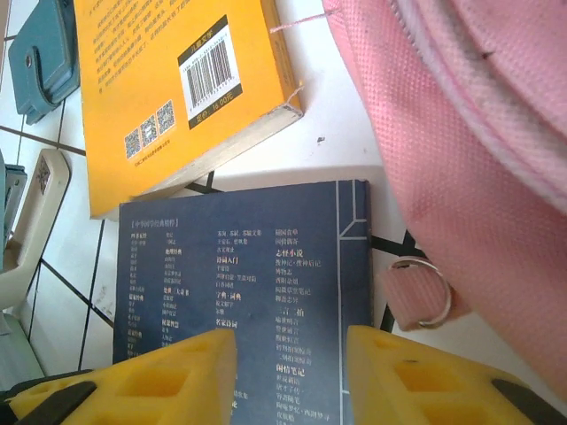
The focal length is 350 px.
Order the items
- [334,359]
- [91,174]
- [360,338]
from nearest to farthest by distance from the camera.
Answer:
1. [360,338]
2. [334,359]
3. [91,174]

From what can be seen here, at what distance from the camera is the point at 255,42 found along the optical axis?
0.136 metres

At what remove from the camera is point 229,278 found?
0.137m

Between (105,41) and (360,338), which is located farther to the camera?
(105,41)

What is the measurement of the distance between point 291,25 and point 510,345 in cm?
13.0

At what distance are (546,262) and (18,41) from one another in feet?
1.326

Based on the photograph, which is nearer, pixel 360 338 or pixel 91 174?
pixel 360 338

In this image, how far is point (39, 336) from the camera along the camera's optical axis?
0.295 metres

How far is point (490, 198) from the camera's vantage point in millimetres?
86

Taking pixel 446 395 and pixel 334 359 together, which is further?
pixel 334 359

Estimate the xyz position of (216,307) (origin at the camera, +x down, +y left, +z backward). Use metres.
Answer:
(0.037, 0.027, -0.140)

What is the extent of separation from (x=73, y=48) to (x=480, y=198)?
300 mm

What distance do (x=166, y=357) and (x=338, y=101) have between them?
0.328 feet

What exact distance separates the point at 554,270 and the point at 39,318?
356mm

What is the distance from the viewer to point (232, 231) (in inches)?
5.44

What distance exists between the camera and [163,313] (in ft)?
0.515

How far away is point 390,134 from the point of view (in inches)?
3.97

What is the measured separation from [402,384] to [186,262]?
10.9 cm

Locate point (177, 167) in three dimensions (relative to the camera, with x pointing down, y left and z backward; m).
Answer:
(-0.022, 0.049, -0.161)

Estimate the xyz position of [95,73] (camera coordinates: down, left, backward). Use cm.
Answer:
(-8.9, 11.7, -21.6)

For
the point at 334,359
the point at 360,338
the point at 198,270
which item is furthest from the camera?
the point at 198,270

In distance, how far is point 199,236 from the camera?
0.148 m

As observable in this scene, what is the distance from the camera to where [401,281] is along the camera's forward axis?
0.104 m
